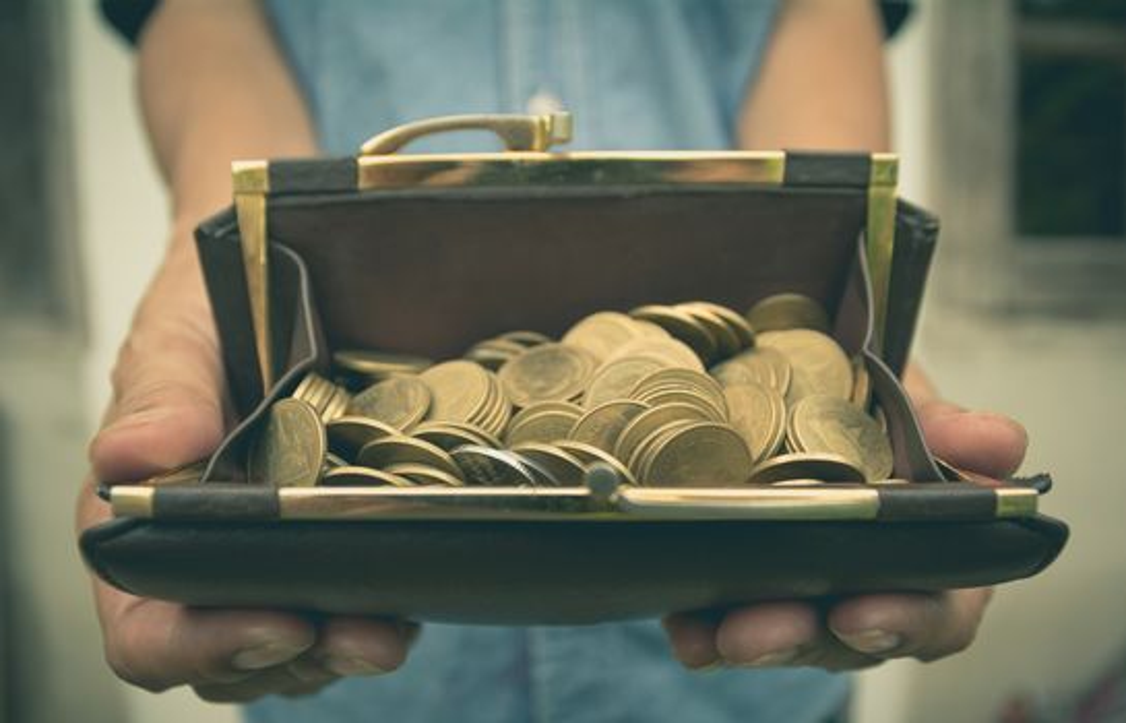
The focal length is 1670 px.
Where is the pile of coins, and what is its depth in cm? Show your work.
Location: (596, 405)
Opposite edges: (261, 430), (868, 387)
Size in the image = √((868 - 261)² + (430 - 387)²) = 609 px
Physical size ≈ 12.6 cm
Depth = focal length × physical size / size in the image = 1670 × 12.6 / 609 = 34.6 cm
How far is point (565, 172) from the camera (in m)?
0.356
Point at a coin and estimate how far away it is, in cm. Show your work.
Location: (804, 469)
Opposite edges: (753, 469), (858, 467)
Size in the image = √((858 - 753)² + (469 - 467)²) = 105 px
Physical size ≈ 2.0 cm
Depth = focal length × physical size / size in the image = 1670 × 2.0 / 105 = 31.8 cm
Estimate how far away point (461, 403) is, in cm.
35.1
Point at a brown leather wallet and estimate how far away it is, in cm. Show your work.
Location: (552, 277)
Opposite edges: (106, 492), (1040, 476)
Size in the image = √((1040 - 106)² + (492 - 476)²) = 934 px
Physical size ≈ 19.8 cm
Depth = focal length × physical size / size in the image = 1670 × 19.8 / 934 = 35.4 cm
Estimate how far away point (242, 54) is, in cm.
46.8
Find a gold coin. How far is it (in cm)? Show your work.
Location: (699, 457)
Opposite edges: (647, 465), (748, 451)
Size in the image = √((748 - 647)² + (465 - 451)²) = 102 px
Physical size ≈ 2.0 cm
Depth = focal length × physical size / size in the image = 1670 × 2.0 / 102 = 32.7 cm
